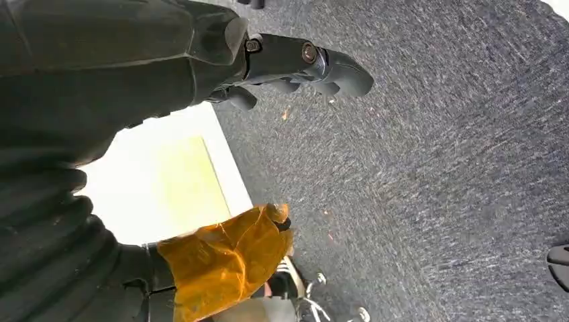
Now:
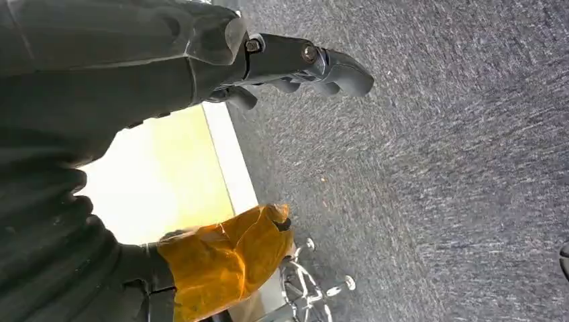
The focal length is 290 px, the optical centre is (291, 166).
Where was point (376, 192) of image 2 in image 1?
[376, 219]
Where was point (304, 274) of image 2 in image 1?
[318, 310]
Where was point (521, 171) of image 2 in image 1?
[498, 186]
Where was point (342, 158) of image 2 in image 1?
[341, 190]
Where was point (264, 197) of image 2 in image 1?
hidden
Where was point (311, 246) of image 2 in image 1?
[323, 281]
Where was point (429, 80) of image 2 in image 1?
[406, 112]
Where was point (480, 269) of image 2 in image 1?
[483, 285]
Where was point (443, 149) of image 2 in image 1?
[428, 173]
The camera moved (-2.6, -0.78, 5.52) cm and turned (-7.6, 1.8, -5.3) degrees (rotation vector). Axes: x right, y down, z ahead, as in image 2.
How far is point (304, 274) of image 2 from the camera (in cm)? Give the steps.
Same point in image 1: (318, 310)
Lens distortion: small
Without the rotation = (318, 310) rotated by (7.6, -1.8, 5.3) degrees = (297, 266)
Parallax in y = 266 - 274 = -8 px, too small to triangulate
Estimated depth: about 108.1 cm
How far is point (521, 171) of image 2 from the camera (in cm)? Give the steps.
Same point in image 1: (498, 186)
Lens distortion: small
Without the rotation = (498, 186) rotated by (7.6, -1.8, 5.3) degrees = (483, 166)
Parallax in x = 483 - 521 = -38 px
Pixels from centre = 483 - 291 = 192 px
Depth = (focal length * move right - pixels from centre * move ahead) / parallax = (290 * (-2.6) - 192 * 5.52) / (-38) = (-754 - 1059.84) / (-38) = -1813.84 / (-38) = 47.7 cm
